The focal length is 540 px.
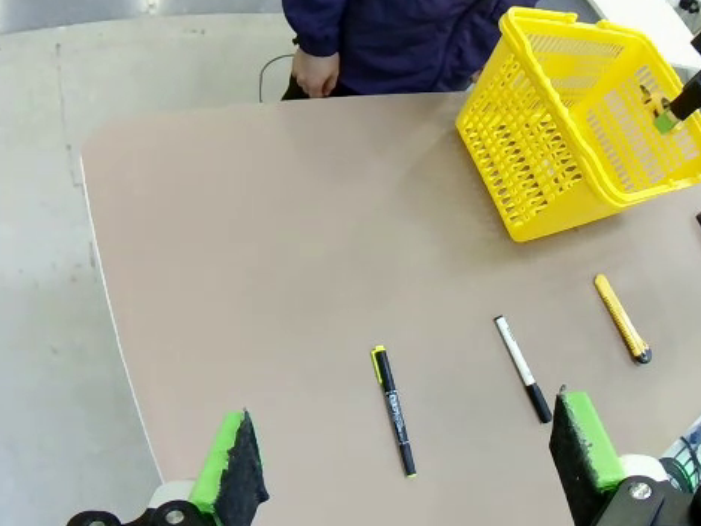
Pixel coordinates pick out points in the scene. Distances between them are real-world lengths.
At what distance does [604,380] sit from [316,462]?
405mm

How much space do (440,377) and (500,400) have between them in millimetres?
81

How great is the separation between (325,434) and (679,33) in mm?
1597

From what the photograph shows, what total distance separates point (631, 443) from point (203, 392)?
0.55m

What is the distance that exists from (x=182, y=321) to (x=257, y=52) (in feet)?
5.04

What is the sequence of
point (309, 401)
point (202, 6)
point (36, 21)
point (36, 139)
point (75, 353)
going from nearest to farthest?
point (309, 401), point (75, 353), point (36, 139), point (36, 21), point (202, 6)

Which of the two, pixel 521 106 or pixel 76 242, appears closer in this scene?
pixel 521 106

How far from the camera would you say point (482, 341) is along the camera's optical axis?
0.59 meters

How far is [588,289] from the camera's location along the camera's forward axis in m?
0.69

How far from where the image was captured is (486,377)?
22.68 inches

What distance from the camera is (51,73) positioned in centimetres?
144.2

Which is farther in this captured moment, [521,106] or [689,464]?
[689,464]

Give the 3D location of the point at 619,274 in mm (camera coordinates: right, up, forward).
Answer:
(400, -17, 733)

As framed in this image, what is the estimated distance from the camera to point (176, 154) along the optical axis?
532 mm

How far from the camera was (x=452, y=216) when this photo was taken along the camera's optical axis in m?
0.64

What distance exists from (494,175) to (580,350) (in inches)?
9.98

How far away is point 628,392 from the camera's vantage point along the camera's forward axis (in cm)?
65.5

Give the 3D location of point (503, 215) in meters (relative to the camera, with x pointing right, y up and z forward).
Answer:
(0.190, 0.060, 0.651)

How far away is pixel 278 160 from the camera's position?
1.891 feet

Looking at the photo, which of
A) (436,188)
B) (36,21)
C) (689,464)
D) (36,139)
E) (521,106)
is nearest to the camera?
(521,106)

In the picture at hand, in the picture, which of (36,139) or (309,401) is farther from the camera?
(36,139)

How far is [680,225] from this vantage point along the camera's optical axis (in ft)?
2.83

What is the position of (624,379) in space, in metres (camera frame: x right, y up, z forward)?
(0.374, -0.160, 0.661)
